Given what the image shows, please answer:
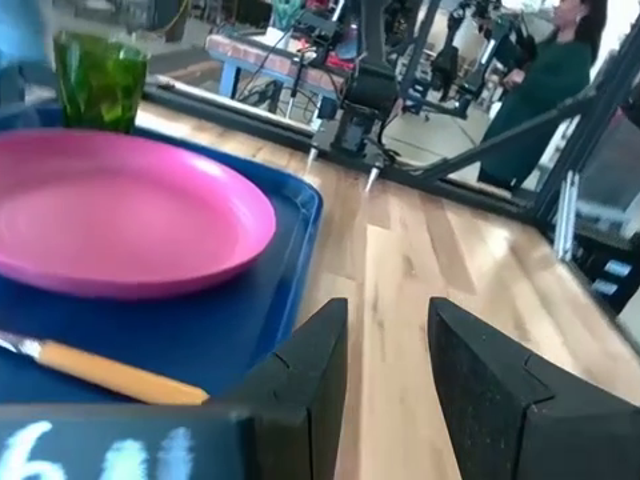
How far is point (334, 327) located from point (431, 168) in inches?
27.09

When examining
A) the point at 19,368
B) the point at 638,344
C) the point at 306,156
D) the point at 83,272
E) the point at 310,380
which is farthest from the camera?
the point at 306,156

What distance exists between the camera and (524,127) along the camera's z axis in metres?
0.68

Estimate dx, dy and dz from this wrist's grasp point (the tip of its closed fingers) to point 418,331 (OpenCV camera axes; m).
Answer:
(0.070, 0.062, 0.276)

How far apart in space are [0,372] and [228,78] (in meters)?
1.72

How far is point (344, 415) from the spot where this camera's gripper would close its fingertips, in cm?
19.9

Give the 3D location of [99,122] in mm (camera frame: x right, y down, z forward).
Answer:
(-234, -126, 479)

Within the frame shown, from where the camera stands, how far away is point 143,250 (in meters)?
0.36

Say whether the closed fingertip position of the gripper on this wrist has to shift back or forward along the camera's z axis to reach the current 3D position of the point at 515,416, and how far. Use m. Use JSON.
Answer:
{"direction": "back", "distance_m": 0.048}

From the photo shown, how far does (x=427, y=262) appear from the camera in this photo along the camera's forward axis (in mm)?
510

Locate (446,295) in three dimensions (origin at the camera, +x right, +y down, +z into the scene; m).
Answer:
(0.136, 0.060, 0.455)

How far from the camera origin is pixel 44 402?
0.24m

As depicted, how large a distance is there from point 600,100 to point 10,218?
768 mm

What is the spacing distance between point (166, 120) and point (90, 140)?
259mm

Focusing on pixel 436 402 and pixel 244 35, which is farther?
pixel 244 35

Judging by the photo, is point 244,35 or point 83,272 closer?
point 83,272

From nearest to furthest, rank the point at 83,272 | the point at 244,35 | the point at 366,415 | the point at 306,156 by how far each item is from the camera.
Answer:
1. the point at 366,415
2. the point at 83,272
3. the point at 306,156
4. the point at 244,35

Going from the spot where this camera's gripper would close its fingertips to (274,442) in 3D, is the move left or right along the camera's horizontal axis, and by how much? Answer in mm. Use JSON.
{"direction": "left", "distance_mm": 23}

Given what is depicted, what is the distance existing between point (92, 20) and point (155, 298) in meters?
5.15

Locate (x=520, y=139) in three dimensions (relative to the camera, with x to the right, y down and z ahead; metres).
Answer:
(0.329, -0.165, 0.682)

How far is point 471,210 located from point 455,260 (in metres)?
0.23

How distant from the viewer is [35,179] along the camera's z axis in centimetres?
39.3

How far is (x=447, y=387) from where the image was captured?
0.291ft

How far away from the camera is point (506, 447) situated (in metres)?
0.06

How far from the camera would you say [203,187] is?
0.46m

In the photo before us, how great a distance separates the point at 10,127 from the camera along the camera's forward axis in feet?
1.57

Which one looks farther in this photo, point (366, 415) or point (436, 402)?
point (436, 402)
